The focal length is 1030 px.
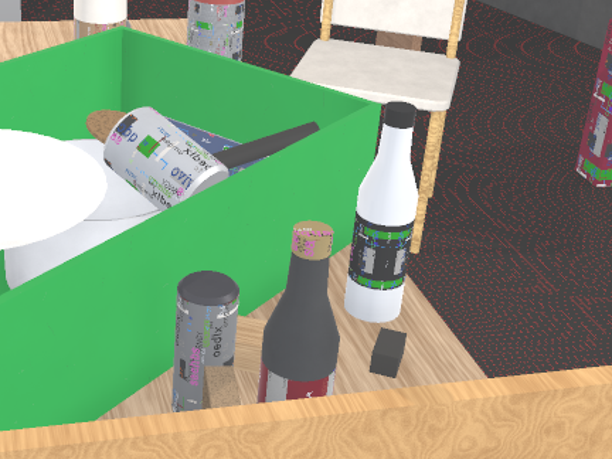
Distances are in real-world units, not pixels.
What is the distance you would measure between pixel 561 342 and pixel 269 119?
157.7 cm

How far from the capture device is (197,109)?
4.374ft

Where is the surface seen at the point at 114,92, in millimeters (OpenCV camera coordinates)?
(-261, -186, 1385)

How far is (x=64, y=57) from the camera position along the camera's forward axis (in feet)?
4.198

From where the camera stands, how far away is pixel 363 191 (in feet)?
3.430

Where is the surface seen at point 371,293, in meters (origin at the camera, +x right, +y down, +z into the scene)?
(0.068, 0.066, 1.081)

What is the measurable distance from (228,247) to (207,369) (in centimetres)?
18.2

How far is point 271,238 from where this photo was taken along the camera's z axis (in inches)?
42.23

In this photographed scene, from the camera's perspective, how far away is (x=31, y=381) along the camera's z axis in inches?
32.00

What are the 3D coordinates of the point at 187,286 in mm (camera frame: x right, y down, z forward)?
(-100, 48, 867)

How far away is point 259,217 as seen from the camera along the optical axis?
1.038 m

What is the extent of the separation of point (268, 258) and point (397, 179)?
0.528 ft

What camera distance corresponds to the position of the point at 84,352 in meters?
0.860

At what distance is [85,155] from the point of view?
1.065m

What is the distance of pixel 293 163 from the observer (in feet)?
3.479
